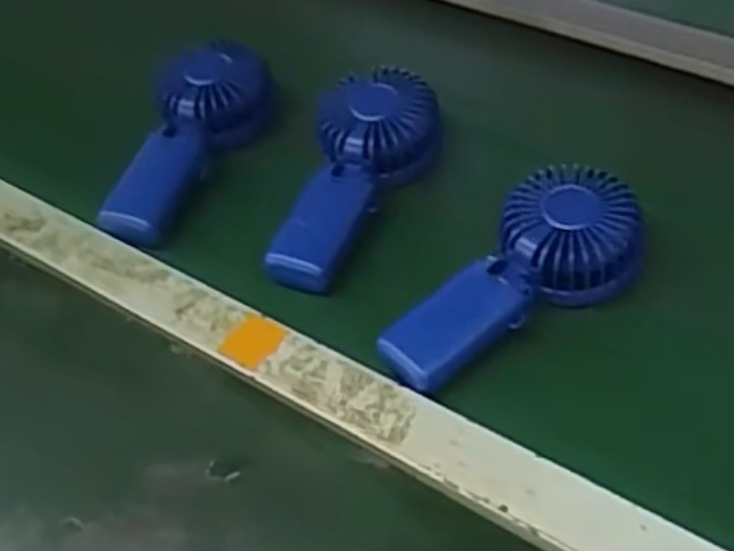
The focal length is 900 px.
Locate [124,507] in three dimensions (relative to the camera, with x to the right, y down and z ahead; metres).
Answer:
(-0.127, 0.121, 0.475)

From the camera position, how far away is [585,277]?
51.3 cm

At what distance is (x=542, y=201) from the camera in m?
0.54

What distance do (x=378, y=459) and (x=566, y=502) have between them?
9.9 cm

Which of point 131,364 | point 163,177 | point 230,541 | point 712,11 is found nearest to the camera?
point 230,541

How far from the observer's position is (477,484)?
45.6 centimetres

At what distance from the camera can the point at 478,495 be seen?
452 millimetres

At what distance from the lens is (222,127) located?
0.65m

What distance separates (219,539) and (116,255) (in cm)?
21.0

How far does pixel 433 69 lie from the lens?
715 millimetres

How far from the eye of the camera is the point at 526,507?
1.465ft

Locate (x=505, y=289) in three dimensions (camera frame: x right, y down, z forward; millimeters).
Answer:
(80, 8, 516)

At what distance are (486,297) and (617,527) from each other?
5.75 inches

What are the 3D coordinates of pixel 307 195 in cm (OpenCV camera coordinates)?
(-3.9, -5.2, 58.5)

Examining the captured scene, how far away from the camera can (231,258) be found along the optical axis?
0.59m

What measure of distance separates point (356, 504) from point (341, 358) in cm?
9.1

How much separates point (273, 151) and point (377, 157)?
0.294ft

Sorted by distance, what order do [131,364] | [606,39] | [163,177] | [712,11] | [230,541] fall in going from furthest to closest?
[712,11] > [606,39] > [163,177] > [131,364] > [230,541]

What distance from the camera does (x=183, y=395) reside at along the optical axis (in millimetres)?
517

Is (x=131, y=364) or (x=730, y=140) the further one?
(x=730, y=140)

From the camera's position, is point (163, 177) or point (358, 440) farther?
point (163, 177)

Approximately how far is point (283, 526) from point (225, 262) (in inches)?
7.51
